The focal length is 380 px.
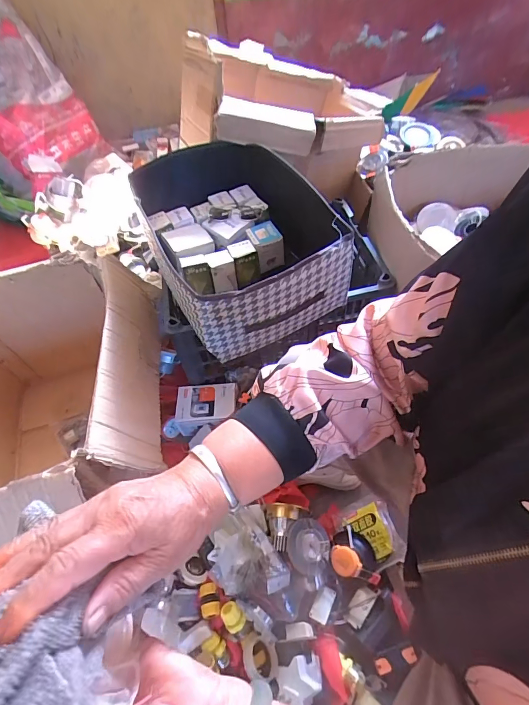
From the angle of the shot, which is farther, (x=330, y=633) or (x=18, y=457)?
(x=18, y=457)

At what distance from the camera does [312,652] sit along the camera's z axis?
24.98 inches

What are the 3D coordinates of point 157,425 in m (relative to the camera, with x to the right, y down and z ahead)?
(-0.194, 0.132, 0.679)

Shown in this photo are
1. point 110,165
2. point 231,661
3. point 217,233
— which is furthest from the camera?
point 110,165

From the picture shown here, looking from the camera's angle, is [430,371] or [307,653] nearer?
[430,371]

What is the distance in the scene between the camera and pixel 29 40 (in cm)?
160.8

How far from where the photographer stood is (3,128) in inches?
57.71

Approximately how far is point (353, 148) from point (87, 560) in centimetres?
103.6

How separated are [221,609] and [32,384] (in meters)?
0.740

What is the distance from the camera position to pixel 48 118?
1.545m

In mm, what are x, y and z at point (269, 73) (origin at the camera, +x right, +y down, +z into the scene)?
(14, -835, 1125)

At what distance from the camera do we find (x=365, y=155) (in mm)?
1031

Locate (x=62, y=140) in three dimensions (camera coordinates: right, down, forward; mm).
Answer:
(-854, -899, 1591)

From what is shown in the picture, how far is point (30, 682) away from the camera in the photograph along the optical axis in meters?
0.184

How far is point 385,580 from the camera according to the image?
0.674 m

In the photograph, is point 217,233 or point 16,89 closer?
point 217,233

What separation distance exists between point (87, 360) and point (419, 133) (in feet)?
3.744

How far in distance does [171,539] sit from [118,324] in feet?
1.714

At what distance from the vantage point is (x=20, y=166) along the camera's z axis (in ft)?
4.876

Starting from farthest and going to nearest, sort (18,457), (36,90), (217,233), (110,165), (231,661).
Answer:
(36,90) > (110,165) > (18,457) > (217,233) > (231,661)

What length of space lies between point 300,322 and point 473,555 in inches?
20.61

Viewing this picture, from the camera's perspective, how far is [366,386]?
0.314 meters

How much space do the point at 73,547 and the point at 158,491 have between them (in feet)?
0.195
